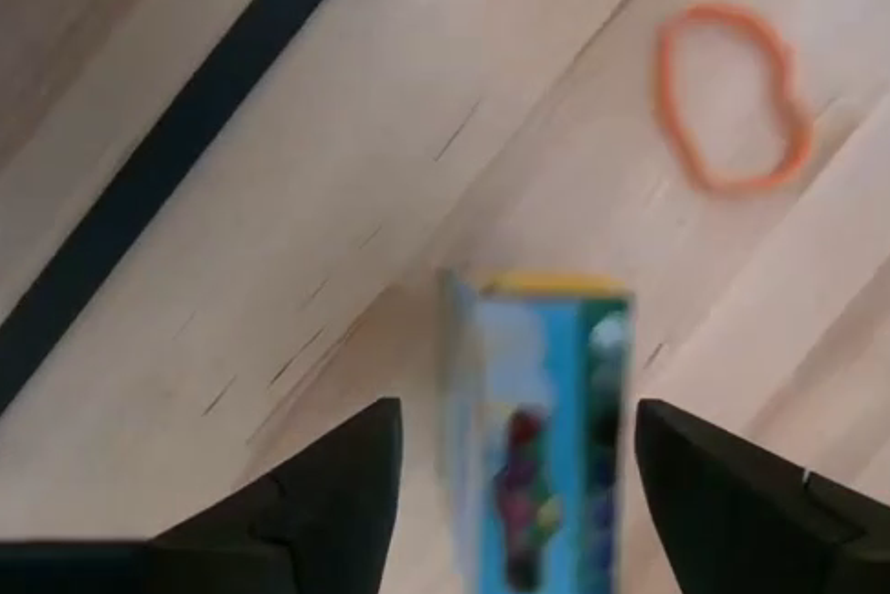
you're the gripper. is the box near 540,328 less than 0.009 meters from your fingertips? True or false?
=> False
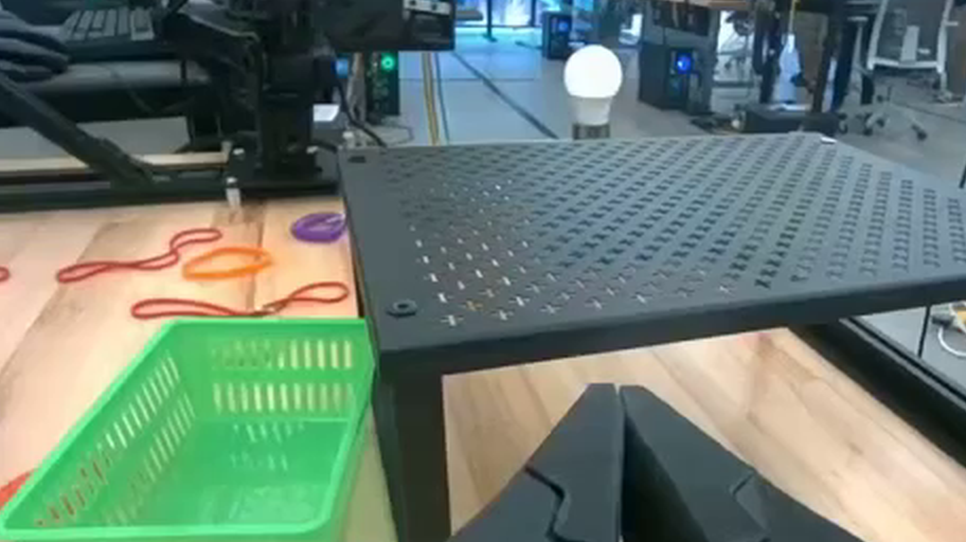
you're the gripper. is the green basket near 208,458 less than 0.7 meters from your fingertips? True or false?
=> True
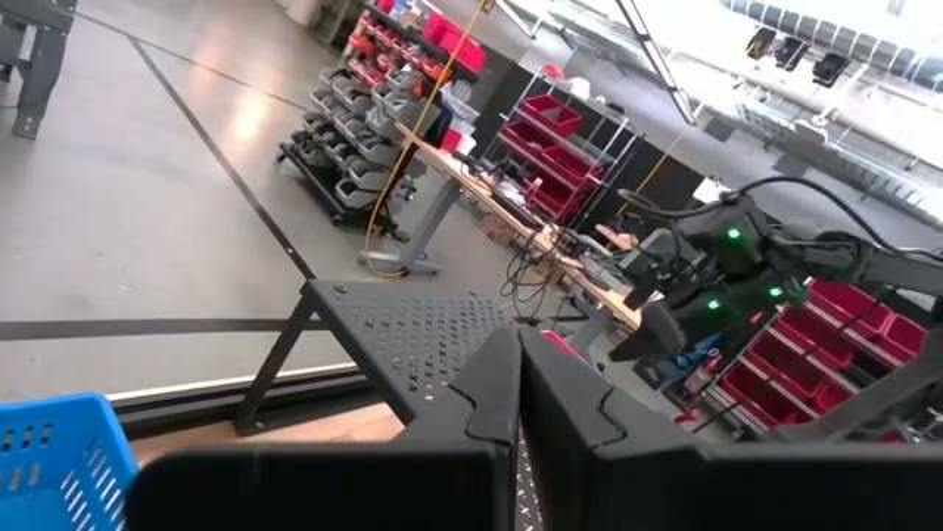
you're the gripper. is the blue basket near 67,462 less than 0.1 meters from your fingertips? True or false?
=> False
